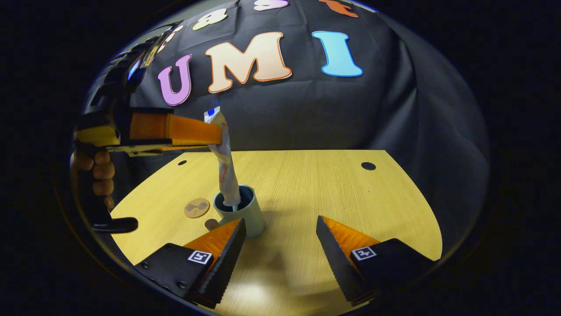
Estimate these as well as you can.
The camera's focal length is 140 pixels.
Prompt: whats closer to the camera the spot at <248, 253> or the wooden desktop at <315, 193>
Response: The spot at <248, 253>.

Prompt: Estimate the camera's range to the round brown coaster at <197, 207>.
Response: 33.0 centimeters.

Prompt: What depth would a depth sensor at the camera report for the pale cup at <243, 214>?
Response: 20.7 centimeters.

